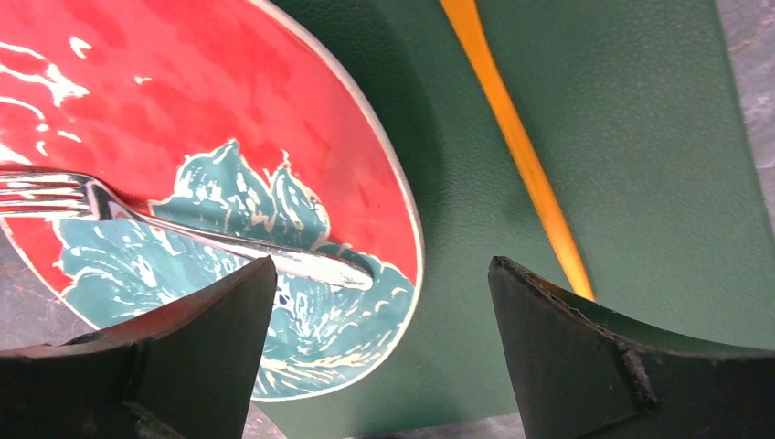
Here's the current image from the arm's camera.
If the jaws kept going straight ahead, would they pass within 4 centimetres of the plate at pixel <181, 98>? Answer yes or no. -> No.
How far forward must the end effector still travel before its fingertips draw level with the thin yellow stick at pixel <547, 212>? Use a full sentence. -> For the fingertips to be even with the thin yellow stick at pixel <547, 212>, the arm must advance 2.0 centimetres.
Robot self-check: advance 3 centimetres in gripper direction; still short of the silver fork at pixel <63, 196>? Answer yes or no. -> Yes.
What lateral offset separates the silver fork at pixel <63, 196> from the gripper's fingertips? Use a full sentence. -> Taken left-right from the claw, the silver fork at pixel <63, 196> is located 15.8 centimetres to the left.
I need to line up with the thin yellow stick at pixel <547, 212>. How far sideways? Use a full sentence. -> Measured left/right from the fingertips, the thin yellow stick at pixel <547, 212> sits 6.6 centimetres to the right.
